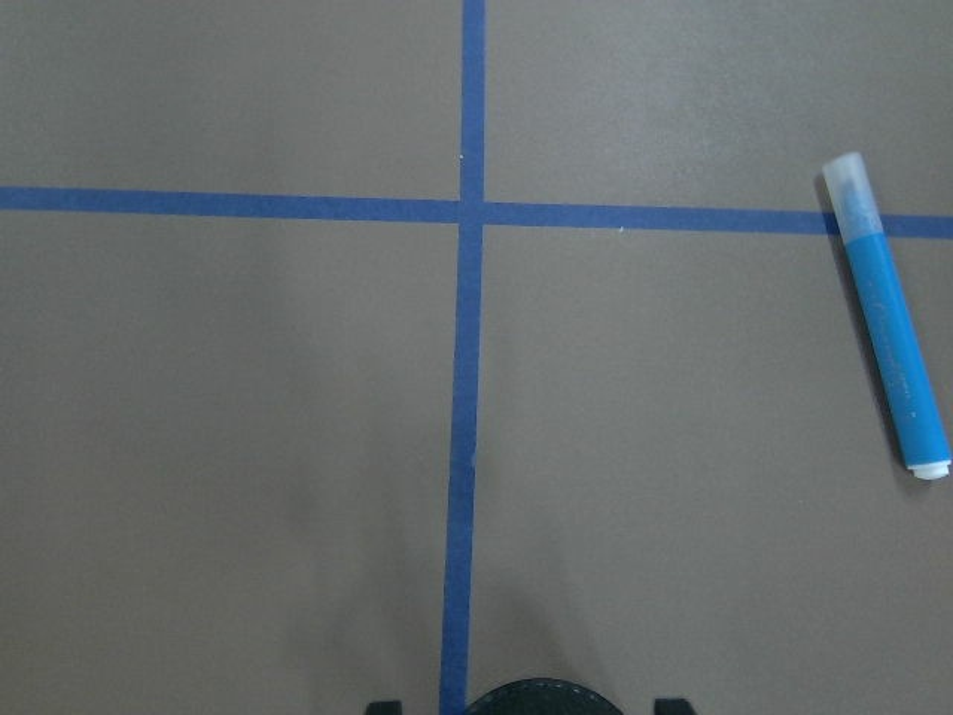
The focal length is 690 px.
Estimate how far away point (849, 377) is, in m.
0.28
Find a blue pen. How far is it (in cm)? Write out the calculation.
Position in the image: (918, 423)
Endpoints: (843, 155), (933, 478)
Span in the image = sqrt((933 - 843)**2 + (478 - 155)**2) = 335 px
Real span ~ 13.3 cm
Distance from the camera = focal length * real span / span in the image = 690 * 13.3 / 335 = 27.4 cm
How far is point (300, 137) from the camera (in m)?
0.30
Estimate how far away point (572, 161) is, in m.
0.29
